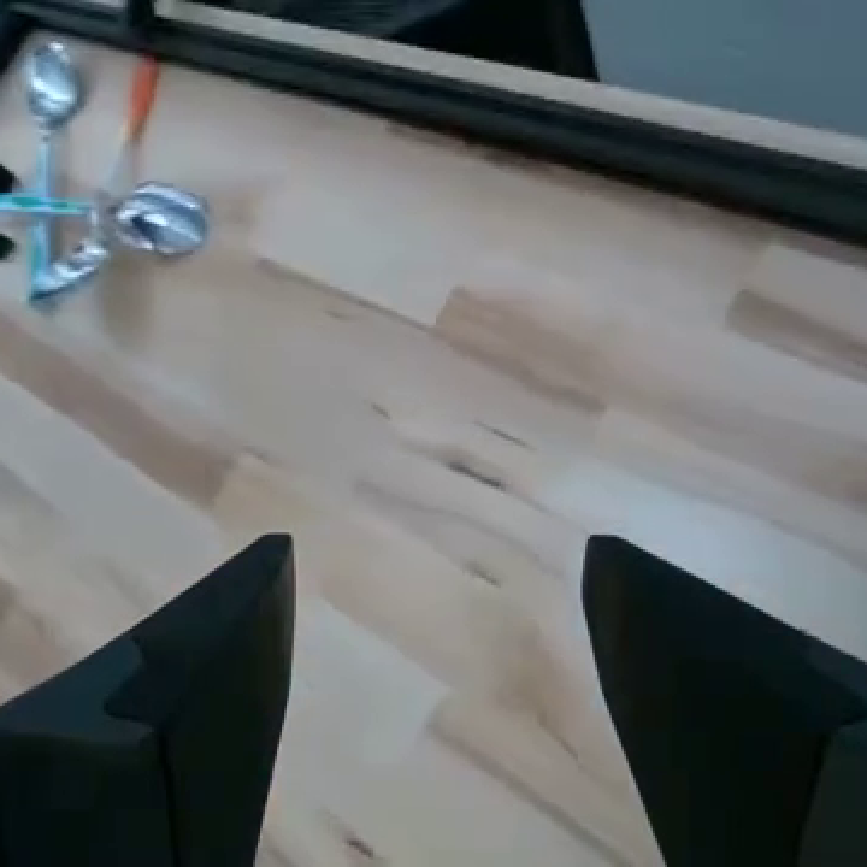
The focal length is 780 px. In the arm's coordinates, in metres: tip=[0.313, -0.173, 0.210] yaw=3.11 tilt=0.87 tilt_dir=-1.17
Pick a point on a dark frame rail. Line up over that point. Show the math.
Dark frame rail: pixel (673, 155)
Where the gripper would land: (654, 695)
Offset right in the image ≈ 0.039 m
Offset up in the image ≈ 0.215 m
Image right, in the arm's axes = (cos(yaw), sin(yaw)) = (cos(3.11), sin(3.11)) = (-1.000, 0.032)
Image up, in the arm's axes = (-sin(yaw), cos(yaw)) = (-0.032, -1.000)
Move = offset right · image right + offset up · image up = 0.039 · (-1.000, 0.032) + 0.215 · (-0.032, -1.000) = (-0.046, -0.214) m
New position = tip + move = (0.313, -0.173) + (-0.046, -0.214) = (0.267, -0.387) m
Distance to move = √((-0.046)² + (-0.214)²) = 0.219 m
Lined up to begin with (within 0.02 m)? 0.219 ≥ 0.02, so no
